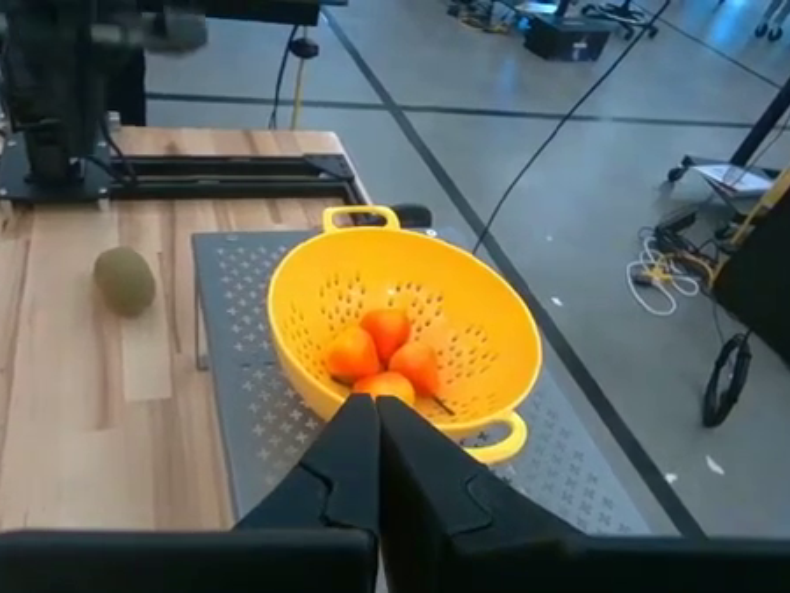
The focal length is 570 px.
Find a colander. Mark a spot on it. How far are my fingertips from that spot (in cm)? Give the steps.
Where the fingertips would meet: pixel (382, 415), depth ≈ 10.9 cm
Colander: pixel (357, 271), depth ≈ 37.4 cm
Forward = object depth − fingertip depth = 37.4 − 10.9 = 26.5 cm
Right of the fingertips ≈ 0.9 cm
Down from the fingertips ≈ -4.9 cm
Straight-line distance = √(forward² + right² + down²) = √(26.5² + 0.9² + (-4.9)²) = 27.0 cm
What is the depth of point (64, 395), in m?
0.499
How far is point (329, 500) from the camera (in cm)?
6.5
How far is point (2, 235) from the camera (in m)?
0.627
